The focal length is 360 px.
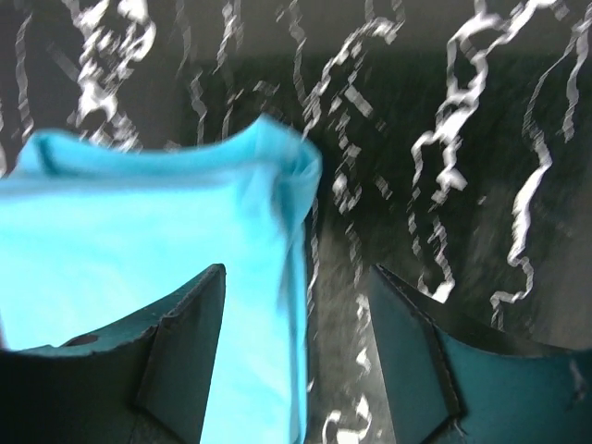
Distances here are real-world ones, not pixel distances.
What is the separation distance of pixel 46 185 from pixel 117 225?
5.4 cm

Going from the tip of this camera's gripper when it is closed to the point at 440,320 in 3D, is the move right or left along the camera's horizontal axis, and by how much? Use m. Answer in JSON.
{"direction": "right", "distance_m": 0.036}

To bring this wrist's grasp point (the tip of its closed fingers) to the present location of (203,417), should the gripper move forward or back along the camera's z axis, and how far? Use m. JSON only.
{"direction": "back", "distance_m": 0.033}

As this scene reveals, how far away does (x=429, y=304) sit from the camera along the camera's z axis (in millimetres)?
100

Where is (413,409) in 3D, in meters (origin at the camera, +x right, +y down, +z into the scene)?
(0.030, 0.048, 0.093)

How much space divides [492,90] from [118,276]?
0.762 ft

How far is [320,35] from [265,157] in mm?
70

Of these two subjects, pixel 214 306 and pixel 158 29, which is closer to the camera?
pixel 214 306

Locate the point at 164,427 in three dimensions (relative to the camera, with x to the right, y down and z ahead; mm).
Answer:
(-32, 47, 84)

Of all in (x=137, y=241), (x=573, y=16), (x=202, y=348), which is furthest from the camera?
(x=137, y=241)

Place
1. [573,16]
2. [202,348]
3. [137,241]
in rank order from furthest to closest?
[137,241], [573,16], [202,348]

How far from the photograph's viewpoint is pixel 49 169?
0.786 feet

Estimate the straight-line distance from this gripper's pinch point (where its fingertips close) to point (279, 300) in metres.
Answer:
0.057

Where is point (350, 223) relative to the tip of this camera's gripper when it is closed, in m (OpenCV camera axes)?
(0.030, -0.021, 0.054)

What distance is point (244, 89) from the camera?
0.674 feet

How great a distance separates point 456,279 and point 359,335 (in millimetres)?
64

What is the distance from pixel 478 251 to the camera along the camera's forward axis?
0.187m

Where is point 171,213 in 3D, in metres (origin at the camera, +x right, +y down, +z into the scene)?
(-0.068, -0.007, 0.191)

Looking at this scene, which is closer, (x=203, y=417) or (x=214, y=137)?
(x=203, y=417)

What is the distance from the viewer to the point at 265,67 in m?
0.200

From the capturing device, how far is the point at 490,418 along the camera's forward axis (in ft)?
0.197

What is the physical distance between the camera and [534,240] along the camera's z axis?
7.05 inches

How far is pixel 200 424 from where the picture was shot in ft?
0.373

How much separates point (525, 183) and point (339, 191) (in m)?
0.092

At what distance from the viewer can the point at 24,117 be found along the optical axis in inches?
9.99

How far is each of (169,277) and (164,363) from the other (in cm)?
13.9

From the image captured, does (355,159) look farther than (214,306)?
Yes
